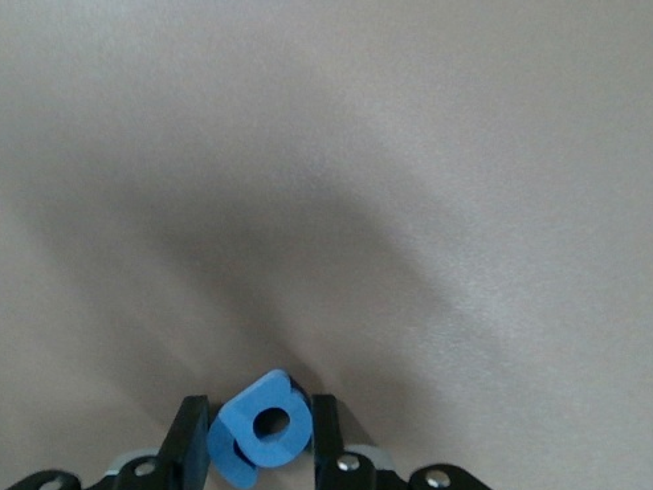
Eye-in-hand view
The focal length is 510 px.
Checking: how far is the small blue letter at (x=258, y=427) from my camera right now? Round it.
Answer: Roughly 15 centimeters
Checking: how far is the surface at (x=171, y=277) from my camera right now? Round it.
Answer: Roughly 16 centimeters
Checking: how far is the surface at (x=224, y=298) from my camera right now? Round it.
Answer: Roughly 16 centimeters
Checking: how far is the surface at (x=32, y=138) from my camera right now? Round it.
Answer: Roughly 15 centimeters
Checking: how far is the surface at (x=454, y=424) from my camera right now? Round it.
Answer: Roughly 16 centimeters
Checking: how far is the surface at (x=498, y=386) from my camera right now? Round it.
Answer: Roughly 16 centimeters
